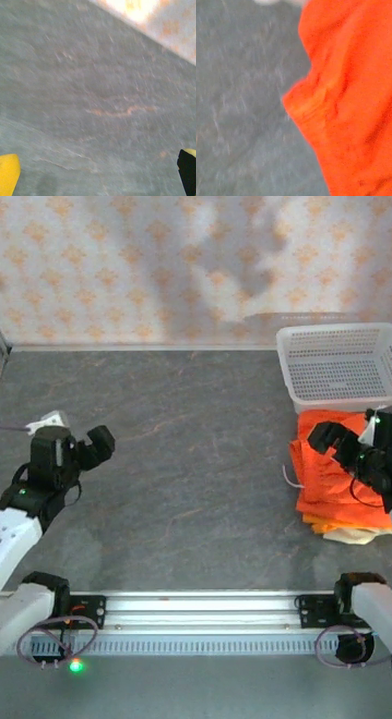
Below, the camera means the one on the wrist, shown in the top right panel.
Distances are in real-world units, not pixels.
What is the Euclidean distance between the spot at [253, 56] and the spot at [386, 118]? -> 26.0 cm
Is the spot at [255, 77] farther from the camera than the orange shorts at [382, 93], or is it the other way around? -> the spot at [255, 77]
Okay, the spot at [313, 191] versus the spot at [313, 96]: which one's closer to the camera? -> the spot at [313, 96]
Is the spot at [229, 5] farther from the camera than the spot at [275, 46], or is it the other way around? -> the spot at [229, 5]
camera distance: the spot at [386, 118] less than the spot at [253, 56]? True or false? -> true
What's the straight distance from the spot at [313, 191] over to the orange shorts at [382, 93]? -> 17.4 cm
